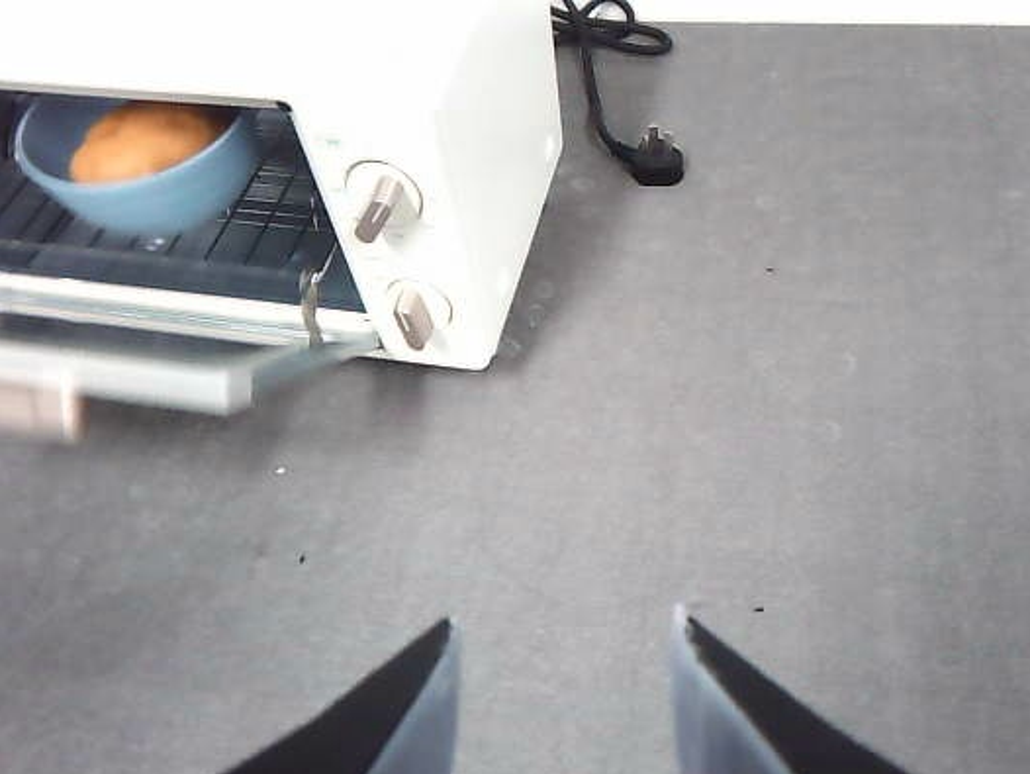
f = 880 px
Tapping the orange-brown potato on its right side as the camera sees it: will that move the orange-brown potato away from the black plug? Yes.
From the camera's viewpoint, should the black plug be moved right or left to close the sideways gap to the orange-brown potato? Left.
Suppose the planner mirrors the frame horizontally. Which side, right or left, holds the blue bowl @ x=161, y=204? Right.
